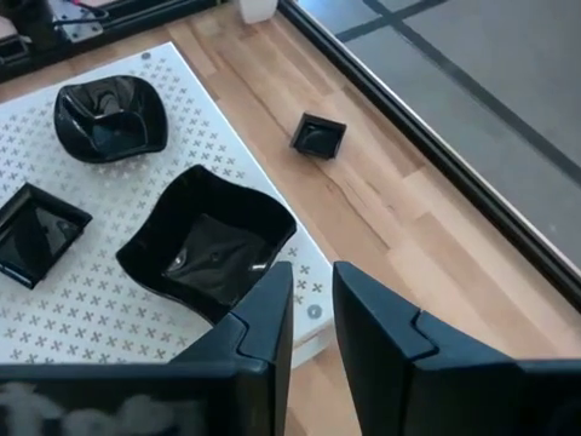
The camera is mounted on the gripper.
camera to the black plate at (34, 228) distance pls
28.4 cm.
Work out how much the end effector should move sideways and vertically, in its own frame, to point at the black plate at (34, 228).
Left: 19.2 cm, down: 5.3 cm.
